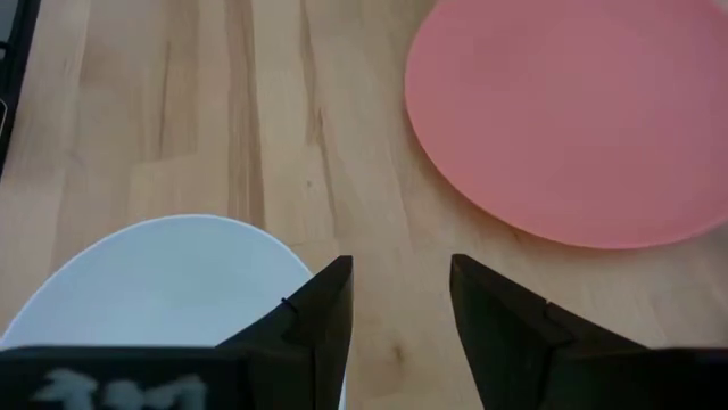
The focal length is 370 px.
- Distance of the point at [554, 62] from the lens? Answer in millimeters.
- 298 millimeters
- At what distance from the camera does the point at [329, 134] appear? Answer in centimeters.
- 27.2 centimeters
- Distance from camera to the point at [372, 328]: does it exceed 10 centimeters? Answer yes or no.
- Yes
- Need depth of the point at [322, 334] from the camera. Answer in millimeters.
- 65 millimeters
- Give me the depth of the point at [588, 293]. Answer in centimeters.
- 23.1 centimeters
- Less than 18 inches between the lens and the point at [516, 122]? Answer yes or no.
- Yes
